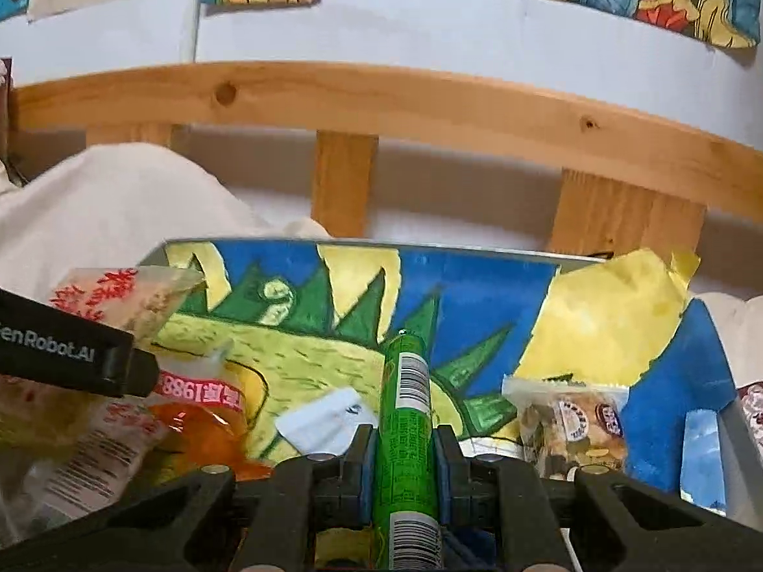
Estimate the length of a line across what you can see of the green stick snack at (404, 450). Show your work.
Real size ≈ 1.5 cm
Edges: (376, 452), (432, 449)
Size in pixels = √((432 − 376)² + (452 − 449)²) = 56 px
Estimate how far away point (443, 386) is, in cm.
25.0
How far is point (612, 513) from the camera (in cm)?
7.2
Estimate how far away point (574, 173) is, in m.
0.323
